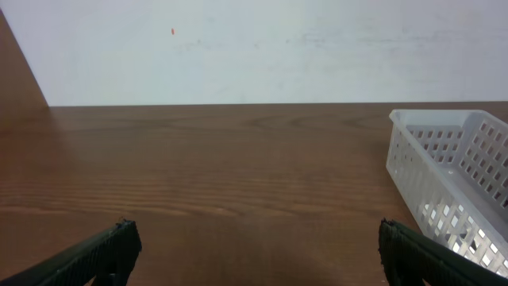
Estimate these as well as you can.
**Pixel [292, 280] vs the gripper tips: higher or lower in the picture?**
Pixel [292, 280] is lower in the picture.

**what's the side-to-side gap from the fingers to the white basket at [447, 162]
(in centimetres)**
From here, 28.5 centimetres right.

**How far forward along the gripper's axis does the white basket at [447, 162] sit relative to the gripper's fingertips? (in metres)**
Close to 0.259 metres.

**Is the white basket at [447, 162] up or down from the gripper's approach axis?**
Move the gripper down.

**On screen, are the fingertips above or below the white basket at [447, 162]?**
In the picture, the fingertips are below the white basket at [447, 162].

